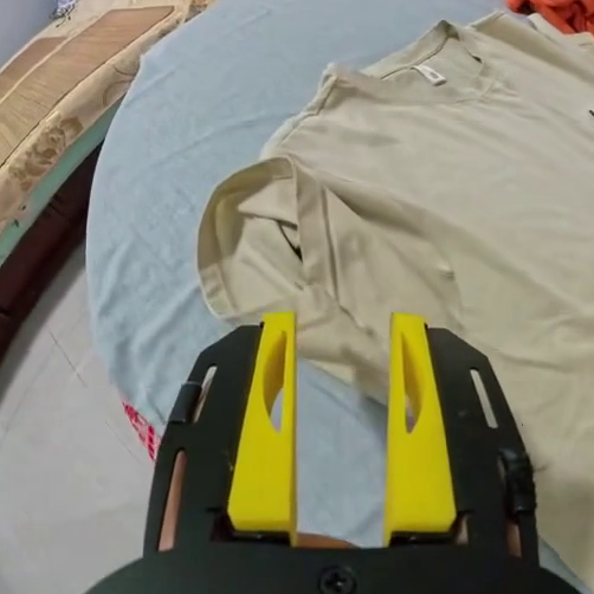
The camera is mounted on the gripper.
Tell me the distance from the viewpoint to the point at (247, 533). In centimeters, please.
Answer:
5.8 cm.
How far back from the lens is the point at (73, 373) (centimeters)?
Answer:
133.0 cm.
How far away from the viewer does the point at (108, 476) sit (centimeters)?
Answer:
115.8 cm.
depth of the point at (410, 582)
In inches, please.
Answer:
1.6 in.
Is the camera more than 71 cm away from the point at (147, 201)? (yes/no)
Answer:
No.
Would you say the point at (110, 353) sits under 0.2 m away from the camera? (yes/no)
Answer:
No.
